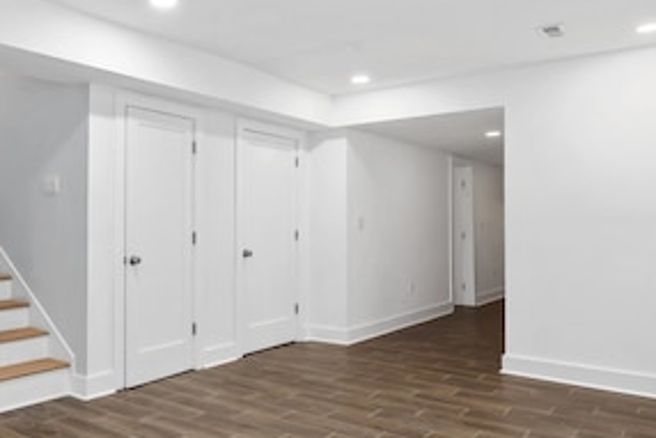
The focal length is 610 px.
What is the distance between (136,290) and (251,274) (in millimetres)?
1462

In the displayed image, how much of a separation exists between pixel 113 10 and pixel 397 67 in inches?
101

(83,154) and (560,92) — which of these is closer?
(83,154)

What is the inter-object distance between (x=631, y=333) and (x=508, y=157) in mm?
1556

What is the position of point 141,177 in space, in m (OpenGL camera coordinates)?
(-1.43, 0.31, -4.43)

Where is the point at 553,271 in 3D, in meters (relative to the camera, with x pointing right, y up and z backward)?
(1.65, -0.41, -5.32)

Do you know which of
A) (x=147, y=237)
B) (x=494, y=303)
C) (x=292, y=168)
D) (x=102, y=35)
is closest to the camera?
(x=102, y=35)

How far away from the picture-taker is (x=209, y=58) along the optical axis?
185 inches

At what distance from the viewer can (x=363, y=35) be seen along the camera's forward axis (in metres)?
4.45

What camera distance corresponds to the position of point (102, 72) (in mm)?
3768

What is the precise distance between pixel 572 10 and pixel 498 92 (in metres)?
1.39

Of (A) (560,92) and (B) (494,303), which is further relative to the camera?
(B) (494,303)

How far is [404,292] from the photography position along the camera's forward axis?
24.9 ft

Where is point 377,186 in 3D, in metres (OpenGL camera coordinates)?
(0.45, 0.35, -6.97)

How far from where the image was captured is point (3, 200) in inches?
179

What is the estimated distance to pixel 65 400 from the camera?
388cm

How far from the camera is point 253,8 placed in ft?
12.4

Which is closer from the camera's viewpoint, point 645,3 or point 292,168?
point 645,3

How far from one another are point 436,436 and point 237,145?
2938 mm

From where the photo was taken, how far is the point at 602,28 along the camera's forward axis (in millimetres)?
4577

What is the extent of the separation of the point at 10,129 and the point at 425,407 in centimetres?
374

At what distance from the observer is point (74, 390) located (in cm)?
400

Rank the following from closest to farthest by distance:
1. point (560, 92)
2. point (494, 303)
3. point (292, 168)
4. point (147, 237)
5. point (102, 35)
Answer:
point (102, 35) → point (147, 237) → point (560, 92) → point (292, 168) → point (494, 303)
